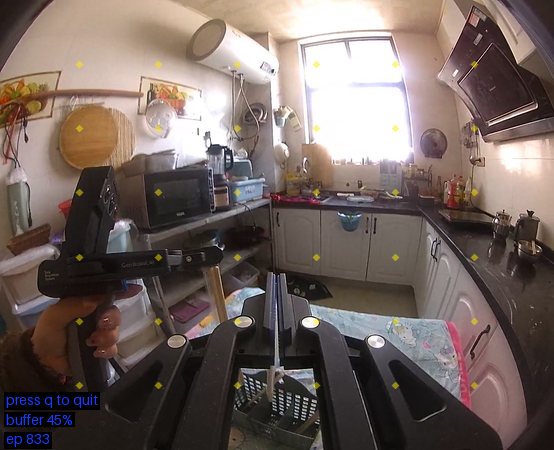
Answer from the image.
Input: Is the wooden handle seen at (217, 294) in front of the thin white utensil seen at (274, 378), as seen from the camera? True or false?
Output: True.
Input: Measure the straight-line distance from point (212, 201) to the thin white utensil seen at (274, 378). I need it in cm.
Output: 104cm.
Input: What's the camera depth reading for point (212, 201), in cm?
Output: 117cm.
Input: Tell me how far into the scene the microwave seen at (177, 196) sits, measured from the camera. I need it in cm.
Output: 96cm.
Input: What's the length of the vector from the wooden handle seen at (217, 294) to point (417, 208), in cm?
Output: 163cm.
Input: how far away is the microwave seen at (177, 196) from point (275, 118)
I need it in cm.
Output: 143cm.
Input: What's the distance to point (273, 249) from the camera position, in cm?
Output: 189cm.
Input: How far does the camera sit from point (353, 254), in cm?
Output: 162cm.
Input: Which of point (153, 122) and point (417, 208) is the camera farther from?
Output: Point (417, 208).
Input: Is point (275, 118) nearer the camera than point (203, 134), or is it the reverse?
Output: Point (203, 134).
